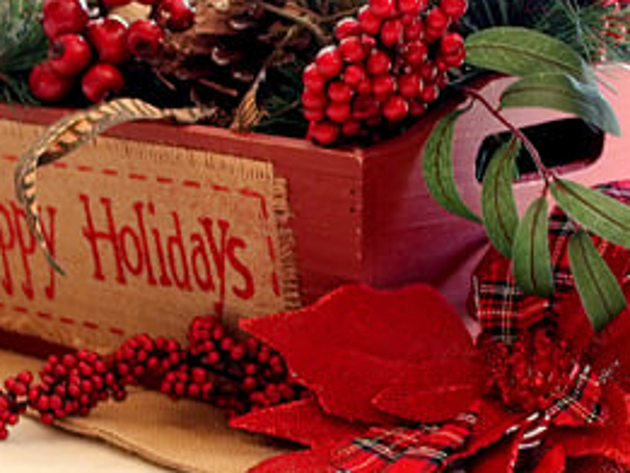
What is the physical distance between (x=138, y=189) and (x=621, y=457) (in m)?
0.31

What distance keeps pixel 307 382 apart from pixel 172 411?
12 cm

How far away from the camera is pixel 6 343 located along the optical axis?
2.85 feet

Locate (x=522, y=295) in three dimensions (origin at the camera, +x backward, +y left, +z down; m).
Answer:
(-0.62, -0.10, 0.03)

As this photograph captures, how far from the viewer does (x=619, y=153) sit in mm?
762

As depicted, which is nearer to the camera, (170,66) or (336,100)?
(336,100)

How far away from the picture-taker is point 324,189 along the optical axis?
25.0 inches

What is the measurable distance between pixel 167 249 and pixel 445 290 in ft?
0.52

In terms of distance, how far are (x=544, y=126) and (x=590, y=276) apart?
0.21 m

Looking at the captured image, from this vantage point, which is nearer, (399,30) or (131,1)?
(399,30)

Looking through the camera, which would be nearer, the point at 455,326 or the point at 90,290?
the point at 455,326

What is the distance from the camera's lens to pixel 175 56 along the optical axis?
2.39 feet

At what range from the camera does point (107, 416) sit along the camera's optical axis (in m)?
0.72

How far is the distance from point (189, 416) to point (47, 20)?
241 mm

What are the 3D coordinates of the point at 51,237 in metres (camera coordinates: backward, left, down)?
(-0.78, 0.16, 0.00)

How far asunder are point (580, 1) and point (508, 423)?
0.75 ft

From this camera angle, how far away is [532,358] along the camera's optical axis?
1.99 feet

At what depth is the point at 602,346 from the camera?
1.99 feet

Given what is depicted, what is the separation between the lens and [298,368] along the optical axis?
2.07 feet

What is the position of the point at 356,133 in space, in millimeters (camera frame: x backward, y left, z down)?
(-626, -21, -51)

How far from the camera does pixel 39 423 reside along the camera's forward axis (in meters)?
0.73
